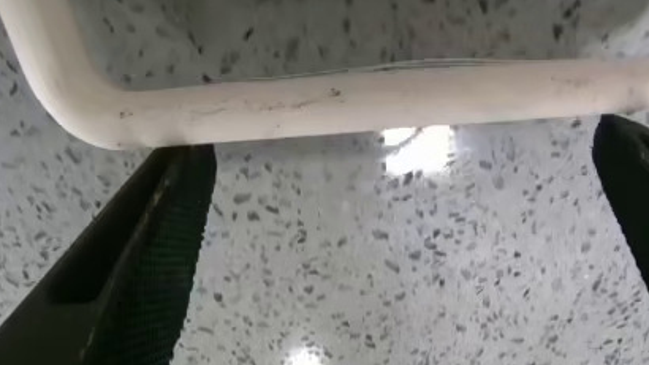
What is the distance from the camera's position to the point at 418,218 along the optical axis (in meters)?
0.157

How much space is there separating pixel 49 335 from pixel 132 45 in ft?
0.272

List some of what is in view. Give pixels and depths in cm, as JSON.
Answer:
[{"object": "white loop handle", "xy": [391, 101], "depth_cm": 10.8}]

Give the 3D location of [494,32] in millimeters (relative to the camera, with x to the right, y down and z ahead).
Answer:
(45, -39, 129)

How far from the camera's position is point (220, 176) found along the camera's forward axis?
0.493ft

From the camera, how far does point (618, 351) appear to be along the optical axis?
18.3 cm

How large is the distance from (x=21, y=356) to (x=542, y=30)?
129 mm

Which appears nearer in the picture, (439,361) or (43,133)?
(43,133)

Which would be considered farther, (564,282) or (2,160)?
(564,282)

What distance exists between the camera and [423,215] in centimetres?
15.7

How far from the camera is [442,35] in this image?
13.0 centimetres

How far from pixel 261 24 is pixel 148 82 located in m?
0.034

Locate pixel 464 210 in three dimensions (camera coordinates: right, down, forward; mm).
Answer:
(43, 9, 156)

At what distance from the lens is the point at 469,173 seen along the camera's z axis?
14.9 centimetres

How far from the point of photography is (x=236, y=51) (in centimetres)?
13.2

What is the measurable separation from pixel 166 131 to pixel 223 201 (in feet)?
0.155

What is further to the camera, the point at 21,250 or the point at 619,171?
the point at 21,250

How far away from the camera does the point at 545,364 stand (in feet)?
0.615
